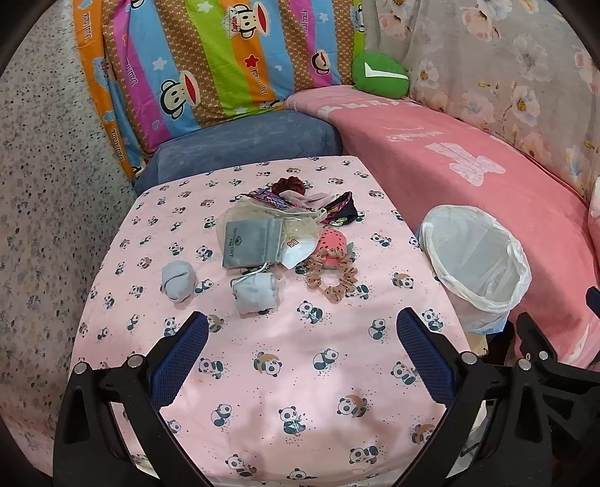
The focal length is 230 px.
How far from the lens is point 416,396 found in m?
0.209

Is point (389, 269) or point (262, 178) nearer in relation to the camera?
point (389, 269)

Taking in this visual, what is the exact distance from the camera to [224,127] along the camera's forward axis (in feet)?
3.035

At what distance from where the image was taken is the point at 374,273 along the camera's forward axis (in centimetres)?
34.3

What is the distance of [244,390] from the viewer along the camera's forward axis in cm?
23.4

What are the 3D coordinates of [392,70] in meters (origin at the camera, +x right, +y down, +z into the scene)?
(0.536, -1.017, 0.998)

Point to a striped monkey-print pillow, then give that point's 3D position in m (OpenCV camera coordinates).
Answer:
(209, 64), at (-0.392, -0.772, 0.713)

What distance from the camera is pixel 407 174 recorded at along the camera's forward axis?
1.959 ft

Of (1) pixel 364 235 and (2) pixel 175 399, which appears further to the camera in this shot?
(1) pixel 364 235

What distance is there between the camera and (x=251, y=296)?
0.289 m

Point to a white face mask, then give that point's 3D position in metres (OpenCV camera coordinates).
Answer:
(296, 252), at (-0.007, 0.013, 0.339)

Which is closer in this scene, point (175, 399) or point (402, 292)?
point (175, 399)

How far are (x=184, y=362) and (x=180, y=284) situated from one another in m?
0.259

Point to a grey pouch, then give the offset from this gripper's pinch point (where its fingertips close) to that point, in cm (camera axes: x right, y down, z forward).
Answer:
(249,242), offset (-7.7, -3.6, 20.9)

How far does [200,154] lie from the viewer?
2.334 feet

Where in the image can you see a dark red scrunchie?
(286, 184)

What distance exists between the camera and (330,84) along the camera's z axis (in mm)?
1096

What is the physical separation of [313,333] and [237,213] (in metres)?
0.226

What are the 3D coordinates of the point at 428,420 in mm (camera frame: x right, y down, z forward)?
(152, 212, 183)

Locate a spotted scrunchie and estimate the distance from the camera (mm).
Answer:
(332,277), 344 mm

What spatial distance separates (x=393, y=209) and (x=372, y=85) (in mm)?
1071

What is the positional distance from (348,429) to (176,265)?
0.331 metres

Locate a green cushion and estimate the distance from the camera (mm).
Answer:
[381, 77], 1021 mm
